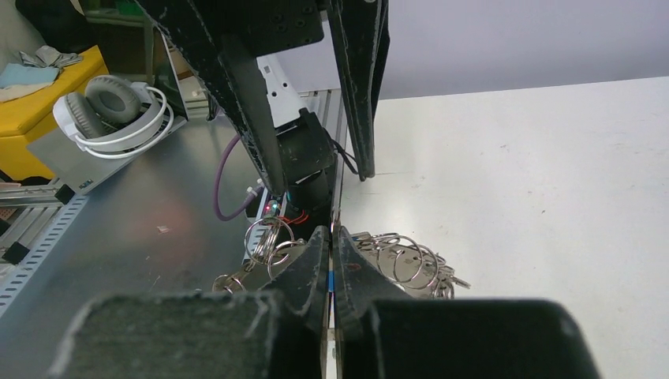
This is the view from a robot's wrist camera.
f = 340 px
From the viewpoint of this photo, the spot at pixel (613, 229) is 41.1cm away.
Relative to the camera, the spot at pixel (569, 47) sits at a depth of 64.9cm.
In this image, the depth of the spot at pixel (390, 185) is roughly 51.7cm.
For the spot at pixel (62, 75) versus the spot at pixel (91, 231), closer to the camera is the spot at pixel (91, 231).
The distance between the camera and the spot at pixel (91, 124) comes out to 64.9cm.
